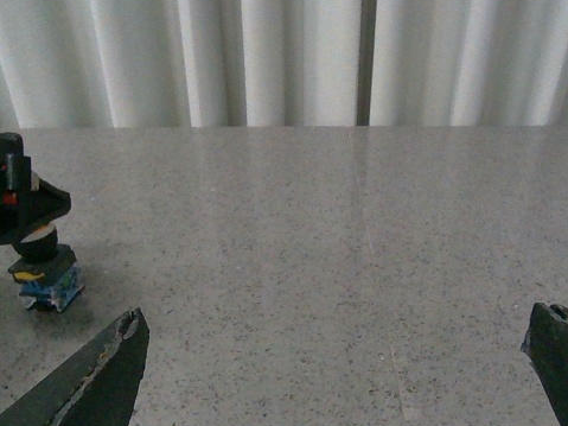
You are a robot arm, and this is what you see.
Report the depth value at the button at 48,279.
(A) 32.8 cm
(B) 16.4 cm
A
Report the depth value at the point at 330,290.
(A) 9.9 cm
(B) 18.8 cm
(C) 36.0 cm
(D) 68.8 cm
C
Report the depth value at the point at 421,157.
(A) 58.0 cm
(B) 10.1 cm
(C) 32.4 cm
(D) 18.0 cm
A
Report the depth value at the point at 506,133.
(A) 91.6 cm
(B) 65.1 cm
B
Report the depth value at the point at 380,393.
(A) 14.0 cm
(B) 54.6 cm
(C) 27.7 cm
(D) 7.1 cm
C
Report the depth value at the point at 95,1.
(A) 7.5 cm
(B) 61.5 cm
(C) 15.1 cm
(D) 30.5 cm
B
